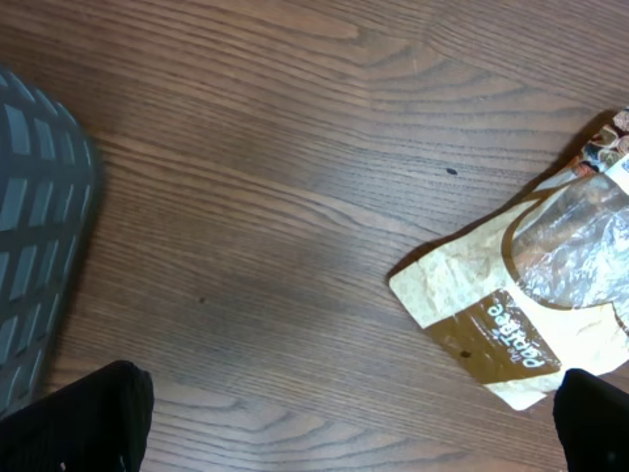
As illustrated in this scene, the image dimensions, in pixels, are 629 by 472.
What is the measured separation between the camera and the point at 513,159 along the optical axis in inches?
12.13

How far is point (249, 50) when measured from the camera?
0.302 meters

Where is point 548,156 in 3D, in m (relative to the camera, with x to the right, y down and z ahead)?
(0.178, -0.060, 0.308)

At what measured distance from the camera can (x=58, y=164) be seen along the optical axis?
219 mm

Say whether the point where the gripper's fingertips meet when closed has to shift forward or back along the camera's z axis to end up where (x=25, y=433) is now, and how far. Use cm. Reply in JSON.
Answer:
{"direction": "back", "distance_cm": 2.8}

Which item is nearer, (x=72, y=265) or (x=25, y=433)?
(x=25, y=433)

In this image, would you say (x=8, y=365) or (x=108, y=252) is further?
(x=108, y=252)

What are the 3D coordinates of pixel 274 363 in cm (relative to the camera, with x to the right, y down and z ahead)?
(-2.9, 9.5, 31.8)

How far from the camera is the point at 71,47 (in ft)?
0.989

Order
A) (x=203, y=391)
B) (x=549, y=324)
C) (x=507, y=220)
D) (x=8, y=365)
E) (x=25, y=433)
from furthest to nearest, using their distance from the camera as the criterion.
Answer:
(x=203, y=391)
(x=507, y=220)
(x=549, y=324)
(x=8, y=365)
(x=25, y=433)

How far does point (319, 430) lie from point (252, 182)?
0.630 ft

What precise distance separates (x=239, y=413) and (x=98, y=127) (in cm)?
22.7

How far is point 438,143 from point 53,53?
0.273m

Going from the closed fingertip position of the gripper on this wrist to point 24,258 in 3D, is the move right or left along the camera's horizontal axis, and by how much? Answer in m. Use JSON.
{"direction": "left", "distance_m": 0.144}

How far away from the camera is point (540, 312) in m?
0.266

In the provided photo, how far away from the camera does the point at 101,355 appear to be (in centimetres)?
31.8

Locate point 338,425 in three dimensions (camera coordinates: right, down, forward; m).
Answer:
(0.019, 0.144, 0.322)

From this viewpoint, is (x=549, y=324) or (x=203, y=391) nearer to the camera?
(x=549, y=324)

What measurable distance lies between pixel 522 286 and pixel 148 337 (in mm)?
263

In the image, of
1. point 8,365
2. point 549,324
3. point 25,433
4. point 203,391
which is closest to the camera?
point 25,433

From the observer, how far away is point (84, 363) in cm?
31.8

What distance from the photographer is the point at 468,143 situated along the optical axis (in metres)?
0.307

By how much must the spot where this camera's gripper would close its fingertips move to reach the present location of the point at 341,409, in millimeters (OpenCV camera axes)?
(14, 98, 227)

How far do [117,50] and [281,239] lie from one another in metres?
0.170

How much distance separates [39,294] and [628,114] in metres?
0.392

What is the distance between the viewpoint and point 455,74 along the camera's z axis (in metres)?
0.304

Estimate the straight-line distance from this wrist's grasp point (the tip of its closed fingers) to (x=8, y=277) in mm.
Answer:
182
